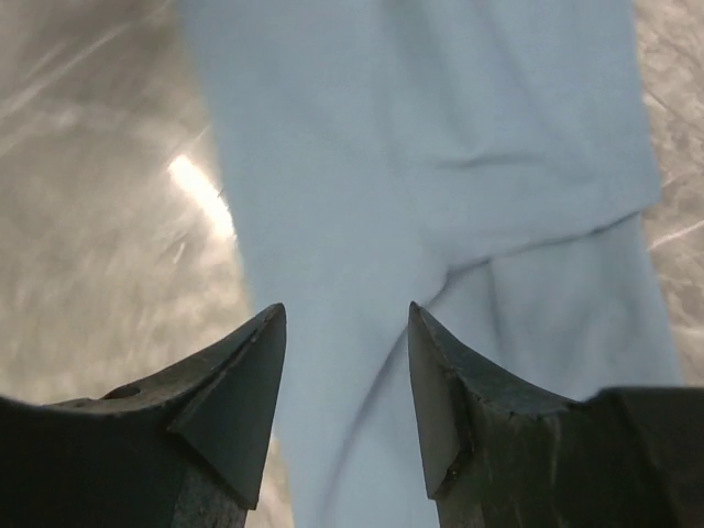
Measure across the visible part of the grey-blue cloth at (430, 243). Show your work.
Actual size ≈ 25.5 cm
Edges: (245, 273), (642, 209)
Size in the image = √((642 - 245)² + (273 - 209)²) = 402 px
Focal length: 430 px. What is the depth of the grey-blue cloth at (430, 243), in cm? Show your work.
Distance = focal length · actual size / size in the image = 430 · 25.5 / 402 = 27.3 cm
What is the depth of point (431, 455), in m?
0.099
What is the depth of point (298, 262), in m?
0.288
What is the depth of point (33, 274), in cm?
31.5
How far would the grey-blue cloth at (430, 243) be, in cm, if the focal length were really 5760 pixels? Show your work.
Distance = focal length · actual size / size in the image = 5760 · 25.5 / 402 = 365.4 cm
